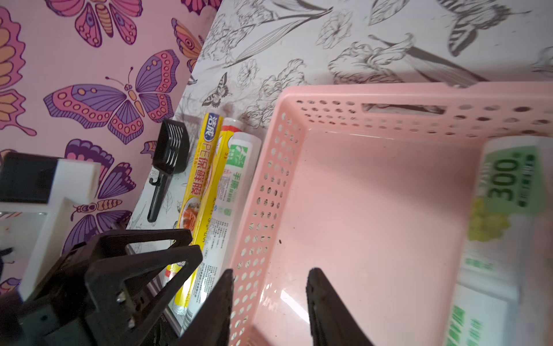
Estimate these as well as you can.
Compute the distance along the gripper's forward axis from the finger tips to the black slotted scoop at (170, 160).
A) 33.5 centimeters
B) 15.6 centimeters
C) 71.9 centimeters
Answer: A
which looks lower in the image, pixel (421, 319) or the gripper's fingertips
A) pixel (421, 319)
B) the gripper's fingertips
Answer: A
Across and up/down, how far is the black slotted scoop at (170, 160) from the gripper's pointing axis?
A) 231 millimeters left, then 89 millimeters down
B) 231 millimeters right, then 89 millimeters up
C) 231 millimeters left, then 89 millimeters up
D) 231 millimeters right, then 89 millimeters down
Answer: A
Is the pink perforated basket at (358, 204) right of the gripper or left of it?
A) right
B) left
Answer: A
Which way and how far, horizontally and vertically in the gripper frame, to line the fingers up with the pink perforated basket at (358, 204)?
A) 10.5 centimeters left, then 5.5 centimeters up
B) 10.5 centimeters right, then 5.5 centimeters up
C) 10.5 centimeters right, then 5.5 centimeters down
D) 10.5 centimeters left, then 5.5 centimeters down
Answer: C
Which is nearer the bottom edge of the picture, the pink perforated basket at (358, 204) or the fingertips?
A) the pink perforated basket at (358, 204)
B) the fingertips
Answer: B
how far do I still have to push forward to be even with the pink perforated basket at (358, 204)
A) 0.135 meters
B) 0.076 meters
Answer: A
